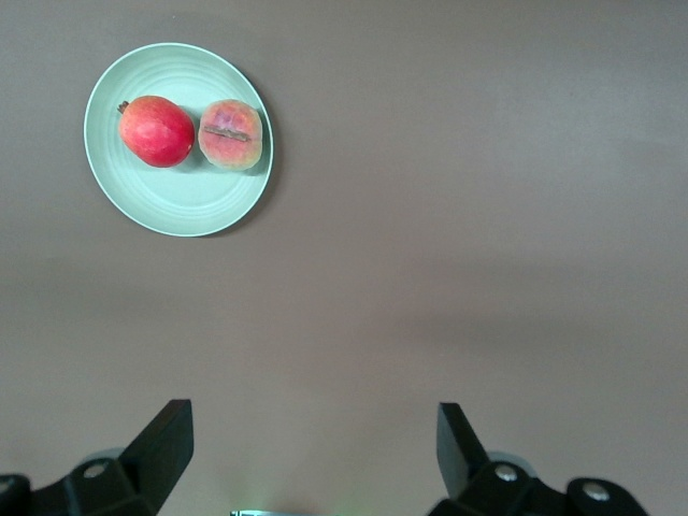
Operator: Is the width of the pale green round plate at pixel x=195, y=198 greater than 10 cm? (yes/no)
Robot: yes
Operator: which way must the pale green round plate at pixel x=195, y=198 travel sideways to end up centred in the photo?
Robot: right
